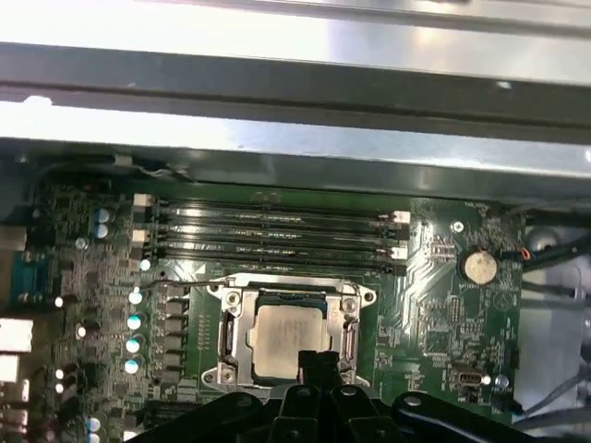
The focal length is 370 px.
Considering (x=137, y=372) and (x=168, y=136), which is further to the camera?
(x=137, y=372)

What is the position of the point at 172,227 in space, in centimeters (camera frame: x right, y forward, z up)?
(-7.2, 21.8, -0.1)

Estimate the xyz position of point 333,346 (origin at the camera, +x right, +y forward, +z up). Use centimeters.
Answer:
(2.4, 21.7, -7.2)

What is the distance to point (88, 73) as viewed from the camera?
7.2 centimetres

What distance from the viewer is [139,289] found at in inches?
8.64

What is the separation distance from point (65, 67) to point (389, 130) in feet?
0.22

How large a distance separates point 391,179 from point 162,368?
172 millimetres

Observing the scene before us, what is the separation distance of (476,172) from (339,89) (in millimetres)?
35

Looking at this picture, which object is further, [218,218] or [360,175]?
[218,218]

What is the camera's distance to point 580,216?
24.1cm

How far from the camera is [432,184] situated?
18.2cm

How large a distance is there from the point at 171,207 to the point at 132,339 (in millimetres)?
81

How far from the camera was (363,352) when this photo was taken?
0.735ft

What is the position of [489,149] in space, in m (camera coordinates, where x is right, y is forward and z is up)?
(0.041, 0.075, 0.016)

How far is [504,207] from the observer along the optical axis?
22.2 centimetres

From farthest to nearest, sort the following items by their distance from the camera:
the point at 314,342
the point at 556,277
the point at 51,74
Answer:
the point at 556,277 → the point at 314,342 → the point at 51,74

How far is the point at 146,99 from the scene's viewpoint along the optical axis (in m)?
0.07

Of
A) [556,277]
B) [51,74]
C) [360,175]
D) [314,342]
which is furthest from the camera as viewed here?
[556,277]

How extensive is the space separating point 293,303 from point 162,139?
0.16m

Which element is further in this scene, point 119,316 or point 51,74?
point 119,316

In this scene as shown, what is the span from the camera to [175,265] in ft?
0.73

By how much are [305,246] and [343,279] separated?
0.03 m

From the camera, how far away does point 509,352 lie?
0.732 ft
